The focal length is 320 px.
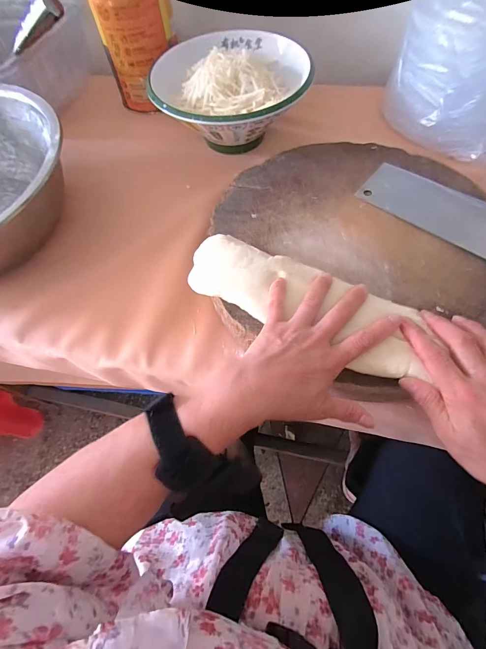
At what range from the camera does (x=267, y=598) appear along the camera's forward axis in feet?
0.824

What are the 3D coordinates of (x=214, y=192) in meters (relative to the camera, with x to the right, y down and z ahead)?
(-0.043, -0.198, 0.479)

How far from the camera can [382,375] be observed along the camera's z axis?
28.5cm

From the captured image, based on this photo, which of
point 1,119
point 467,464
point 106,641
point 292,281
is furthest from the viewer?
point 1,119

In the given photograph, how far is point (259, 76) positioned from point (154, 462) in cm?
50.3

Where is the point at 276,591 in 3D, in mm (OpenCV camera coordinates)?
(27, 214, 255)

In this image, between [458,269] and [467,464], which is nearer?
[467,464]

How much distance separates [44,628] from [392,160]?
557 mm

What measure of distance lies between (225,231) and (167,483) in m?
0.290

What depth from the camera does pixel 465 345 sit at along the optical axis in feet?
0.885

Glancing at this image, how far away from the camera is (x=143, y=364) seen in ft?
1.201

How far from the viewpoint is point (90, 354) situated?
0.381m

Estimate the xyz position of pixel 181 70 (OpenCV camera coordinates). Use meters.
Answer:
(-0.093, -0.386, 0.483)

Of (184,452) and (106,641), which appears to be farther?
(184,452)

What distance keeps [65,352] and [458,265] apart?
46.5cm

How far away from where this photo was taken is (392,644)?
0.784ft

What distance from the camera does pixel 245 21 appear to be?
1.899ft

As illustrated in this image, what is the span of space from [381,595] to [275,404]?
199 mm

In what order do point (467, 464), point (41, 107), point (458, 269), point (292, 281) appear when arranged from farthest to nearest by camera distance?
point (41, 107)
point (458, 269)
point (292, 281)
point (467, 464)

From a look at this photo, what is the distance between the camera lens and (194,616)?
0.633 ft

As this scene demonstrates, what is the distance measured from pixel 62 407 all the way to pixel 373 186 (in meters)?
1.089

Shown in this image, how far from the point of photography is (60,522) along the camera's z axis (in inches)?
7.36

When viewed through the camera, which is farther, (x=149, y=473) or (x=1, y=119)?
(x=1, y=119)
